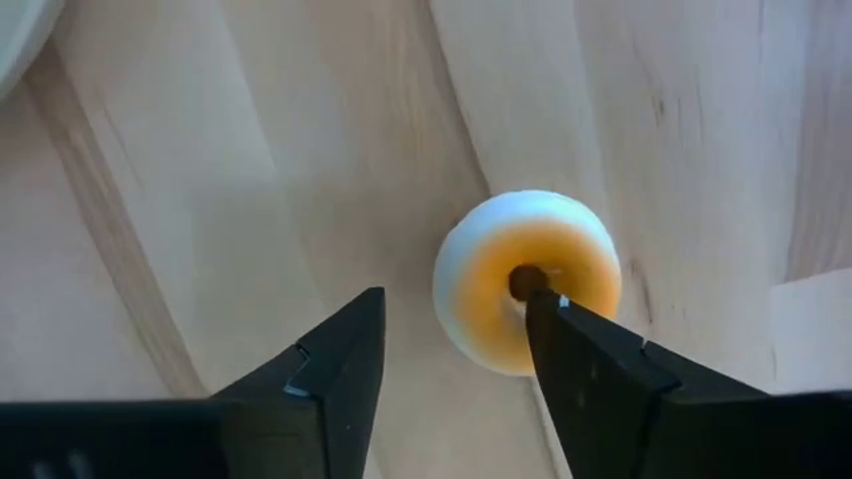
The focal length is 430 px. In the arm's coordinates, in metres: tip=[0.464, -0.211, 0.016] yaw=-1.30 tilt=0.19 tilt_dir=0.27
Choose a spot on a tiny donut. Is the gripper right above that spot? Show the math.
Tiny donut: pixel (529, 282)
Going straight down, the gripper lands at: (465, 309)
Gap right in the image ≈ 0.016 m
Gap up in the image ≈ 0.006 m
Image right, in the arm's axes = (cos(yaw), sin(yaw)) = (cos(-1.30), sin(-1.30)) = (0.267, -0.964)
Image up, in the arm's axes = (-sin(yaw), cos(yaw)) = (0.964, 0.267)
Move = gap right × image right + gap up × image up = 0.016 × (0.267, -0.964) + 0.006 × (0.964, 0.267) = (0.010, -0.014) m
New position = tip + move = (0.464, -0.211) + (0.010, -0.014) = (0.474, -0.225) m
Length of the move = √(0.010² + (-0.014)²) = 0.017 m
Lined up (within 0.02 m)? 0.017 < 0.02, so yes
